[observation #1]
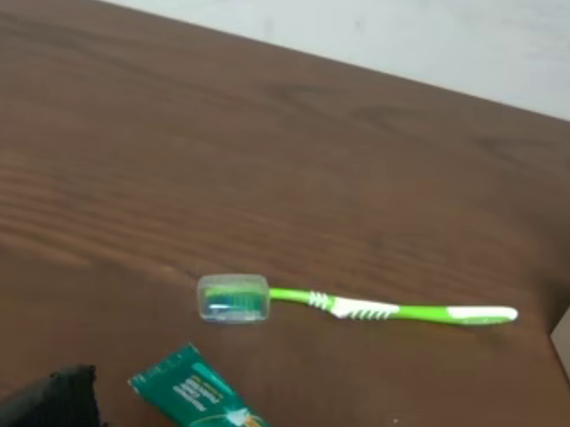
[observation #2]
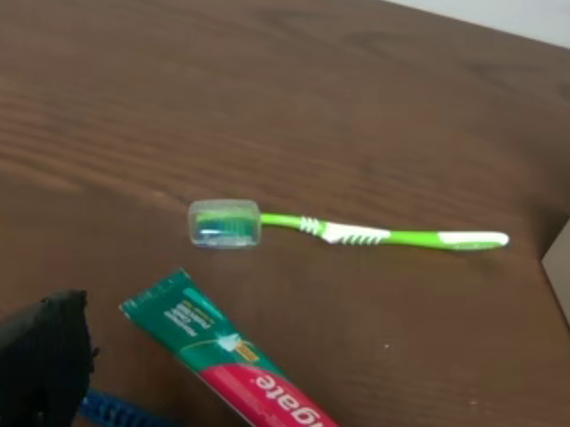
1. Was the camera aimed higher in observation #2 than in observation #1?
no
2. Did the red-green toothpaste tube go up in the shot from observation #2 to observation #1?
no
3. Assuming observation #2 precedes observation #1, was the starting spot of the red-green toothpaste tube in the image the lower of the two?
no
